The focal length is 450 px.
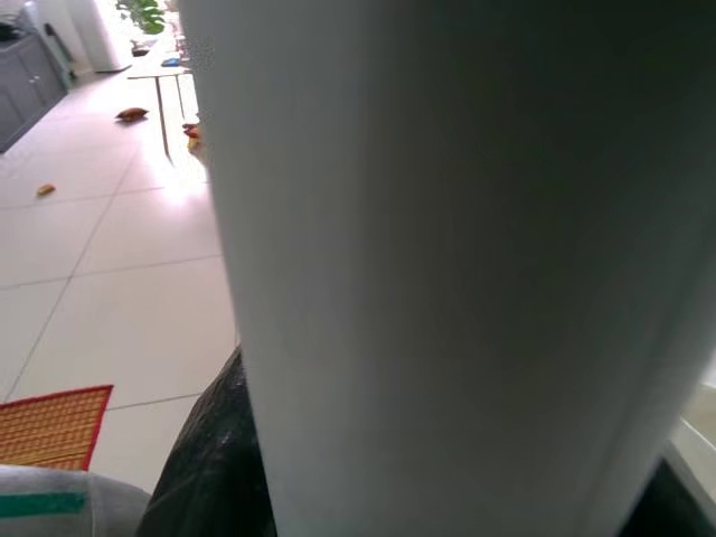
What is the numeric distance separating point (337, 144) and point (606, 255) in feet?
0.102

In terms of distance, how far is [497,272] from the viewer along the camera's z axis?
48 millimetres

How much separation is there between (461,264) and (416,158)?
0.48 inches

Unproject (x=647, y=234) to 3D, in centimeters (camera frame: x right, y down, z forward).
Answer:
(3.1, -0.3, 4.8)

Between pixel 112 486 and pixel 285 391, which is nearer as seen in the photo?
pixel 285 391

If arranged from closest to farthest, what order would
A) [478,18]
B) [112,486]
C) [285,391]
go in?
1. [478,18]
2. [285,391]
3. [112,486]

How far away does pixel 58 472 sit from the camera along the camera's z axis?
0.969 ft

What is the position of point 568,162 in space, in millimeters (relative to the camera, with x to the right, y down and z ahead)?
(21, -10, 45)

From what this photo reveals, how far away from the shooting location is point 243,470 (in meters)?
0.062

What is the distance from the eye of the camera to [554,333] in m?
0.051

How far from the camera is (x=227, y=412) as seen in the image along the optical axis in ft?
0.217

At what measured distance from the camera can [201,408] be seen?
0.221ft

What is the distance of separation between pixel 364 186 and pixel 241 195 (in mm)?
17

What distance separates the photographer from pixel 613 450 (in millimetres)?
61

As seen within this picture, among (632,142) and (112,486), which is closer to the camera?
(632,142)

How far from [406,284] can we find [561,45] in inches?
1.08

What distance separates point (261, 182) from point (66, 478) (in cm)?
33.6

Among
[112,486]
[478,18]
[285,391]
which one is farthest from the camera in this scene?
[112,486]

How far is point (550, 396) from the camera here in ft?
0.180

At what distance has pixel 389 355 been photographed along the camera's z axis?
0.053 meters

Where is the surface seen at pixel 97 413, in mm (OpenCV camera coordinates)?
(-645, 369, 1109)
